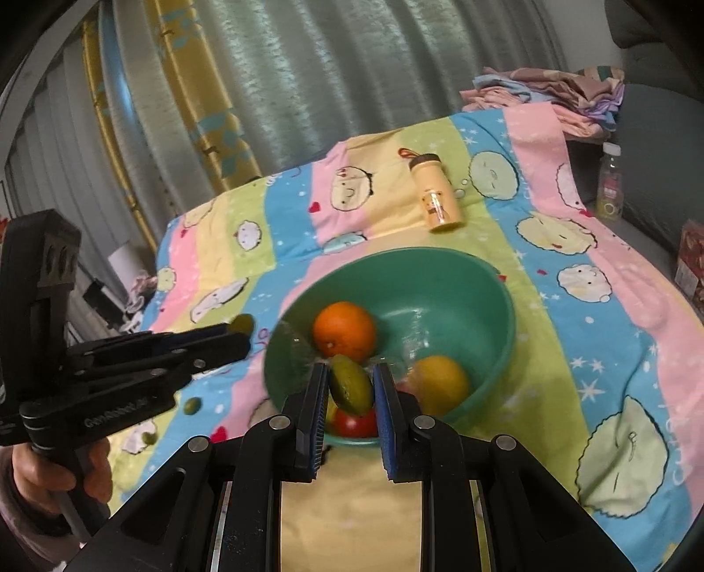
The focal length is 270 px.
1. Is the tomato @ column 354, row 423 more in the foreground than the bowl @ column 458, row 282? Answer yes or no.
Yes.
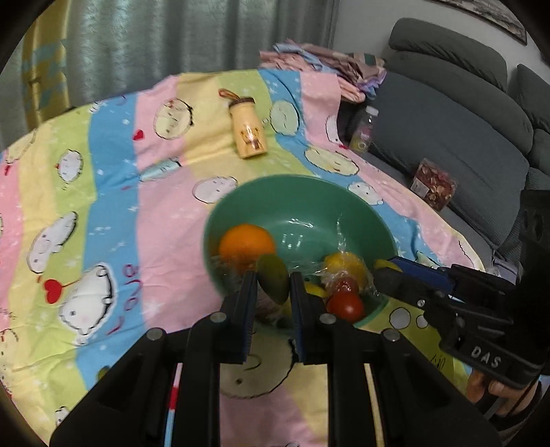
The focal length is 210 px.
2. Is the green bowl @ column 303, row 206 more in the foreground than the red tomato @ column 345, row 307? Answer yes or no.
No.
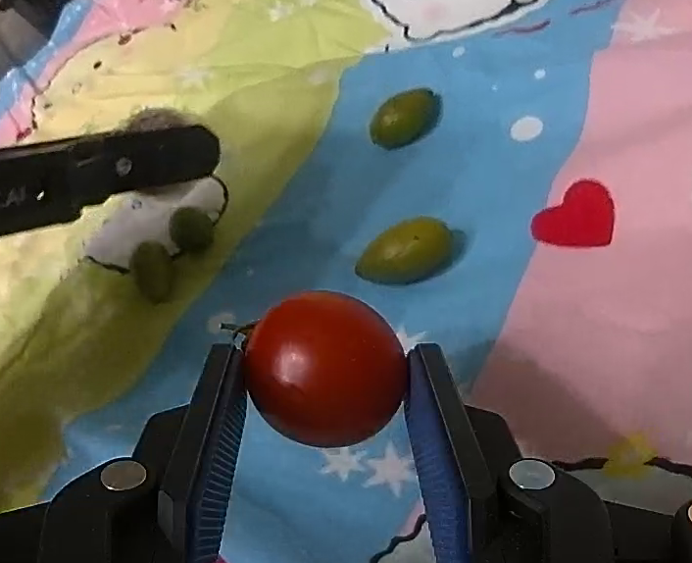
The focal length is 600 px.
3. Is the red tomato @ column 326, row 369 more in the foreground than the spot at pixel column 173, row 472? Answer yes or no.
No.
